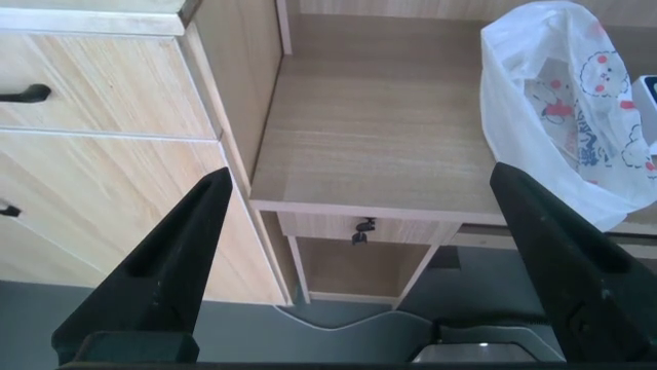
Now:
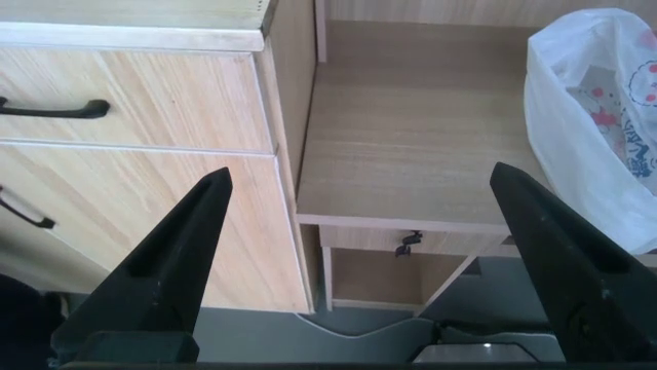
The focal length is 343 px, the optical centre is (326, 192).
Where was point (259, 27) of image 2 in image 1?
[177, 11]
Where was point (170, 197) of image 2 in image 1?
[128, 184]
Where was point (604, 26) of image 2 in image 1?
[558, 18]
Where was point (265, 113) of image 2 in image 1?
[201, 98]
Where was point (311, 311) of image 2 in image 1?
[289, 304]
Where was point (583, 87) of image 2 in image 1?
[541, 79]
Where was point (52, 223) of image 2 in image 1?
[18, 211]
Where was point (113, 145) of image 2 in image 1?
[62, 131]
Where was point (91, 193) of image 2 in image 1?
[51, 180]
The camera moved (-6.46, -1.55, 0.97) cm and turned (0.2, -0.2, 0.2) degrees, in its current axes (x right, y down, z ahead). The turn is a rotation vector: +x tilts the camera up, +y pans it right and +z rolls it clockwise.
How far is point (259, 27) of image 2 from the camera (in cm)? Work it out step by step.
Same point in image 1: (177, 11)
Lens distortion: small
Without the rotation = (177, 11) rotated by (-0.2, 0.2, -0.2) degrees = (178, 13)
Parallax in x = 178 - 259 = -81 px
Pixels from centre = 178 - 326 = -148 px
Depth = (focal length * move right - pixels from centre * move ahead) / parallax = (343 * (-6.46) - (-148) * 0.97) / (-81) = (-2215.78 - (-143.56)) / (-81) = -2072.22 / (-81) = 25.6 cm
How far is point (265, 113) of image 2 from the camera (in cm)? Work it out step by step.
Same point in image 1: (201, 98)
Lens distortion: small
Without the rotation = (201, 98) rotated by (-0.2, 0.2, -0.2) degrees = (202, 100)
Parallax in x = 202 - 265 = -63 px
Pixels from centre = 202 - 326 = -124 px
Depth = (focal length * move right - pixels from centre * move ahead) / parallax = (343 * (-6.46) - (-124) * 0.97) / (-63) = (-2215.78 - (-120.28)) / (-63) = -2095.5 / (-63) = 33.3 cm
